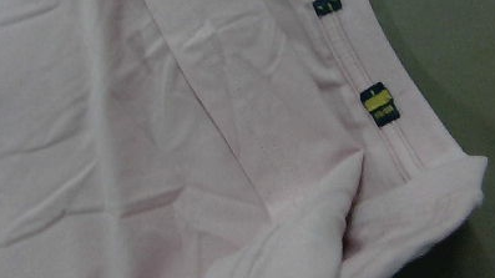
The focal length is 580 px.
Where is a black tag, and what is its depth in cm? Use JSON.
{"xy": [378, 101], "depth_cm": 25.8}
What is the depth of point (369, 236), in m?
0.247
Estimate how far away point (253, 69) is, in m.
0.270
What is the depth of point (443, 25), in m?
0.252
